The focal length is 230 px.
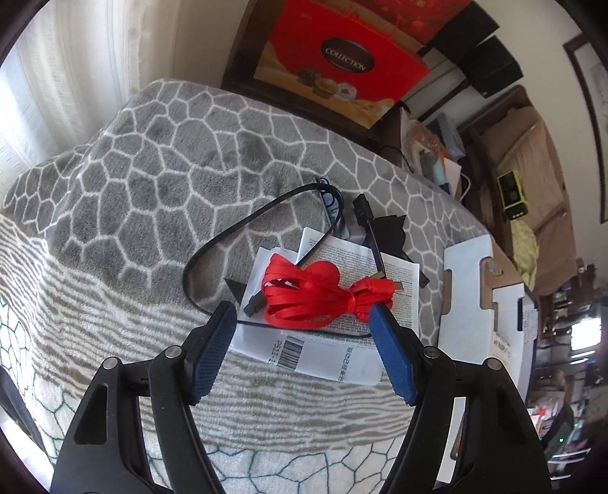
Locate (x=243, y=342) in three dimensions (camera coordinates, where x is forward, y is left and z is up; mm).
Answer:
(129, 35, -58)

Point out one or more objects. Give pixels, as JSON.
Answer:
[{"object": "bundled flat red cable", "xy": [323, 294]}]

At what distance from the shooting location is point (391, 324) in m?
0.090

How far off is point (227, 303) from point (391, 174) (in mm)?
206

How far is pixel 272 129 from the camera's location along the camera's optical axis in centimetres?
18.2

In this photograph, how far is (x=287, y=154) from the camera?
181 millimetres

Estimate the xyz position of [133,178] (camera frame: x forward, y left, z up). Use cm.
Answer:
(12.7, 11.6, 4.6)

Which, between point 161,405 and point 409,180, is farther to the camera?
point 409,180

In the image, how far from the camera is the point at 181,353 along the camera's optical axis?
0.225ft

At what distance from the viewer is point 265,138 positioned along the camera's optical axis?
17.7 centimetres

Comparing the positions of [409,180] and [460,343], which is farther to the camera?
[409,180]

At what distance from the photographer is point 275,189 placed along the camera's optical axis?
0.554 feet

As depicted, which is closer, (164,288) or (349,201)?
(164,288)

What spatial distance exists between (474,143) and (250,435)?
1.065 meters

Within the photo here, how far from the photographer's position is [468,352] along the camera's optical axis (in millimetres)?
156

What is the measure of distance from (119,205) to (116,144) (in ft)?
0.179

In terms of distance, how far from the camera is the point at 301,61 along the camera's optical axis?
0.379 m

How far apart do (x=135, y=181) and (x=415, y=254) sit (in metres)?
0.248
